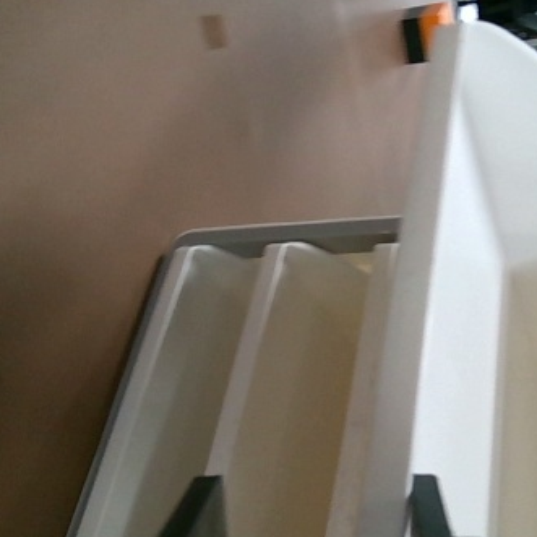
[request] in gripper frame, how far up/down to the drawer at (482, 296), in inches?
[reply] 1.5 up
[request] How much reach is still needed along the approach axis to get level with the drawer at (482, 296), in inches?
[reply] 5.7
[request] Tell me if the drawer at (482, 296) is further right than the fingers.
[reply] Yes.
